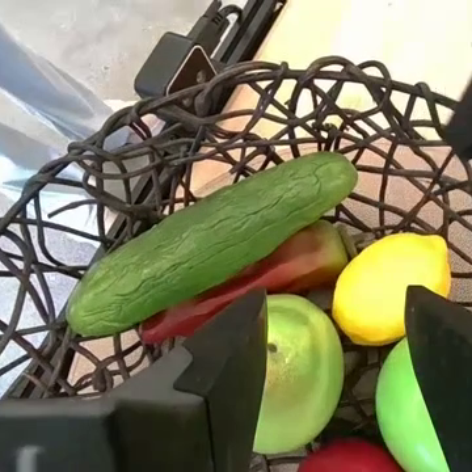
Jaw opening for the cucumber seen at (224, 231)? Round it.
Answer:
4 cm
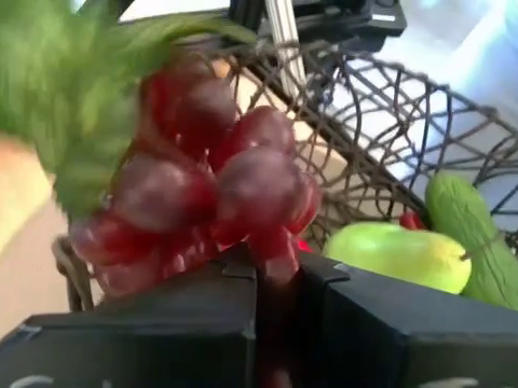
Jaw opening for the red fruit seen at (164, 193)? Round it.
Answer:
2 cm
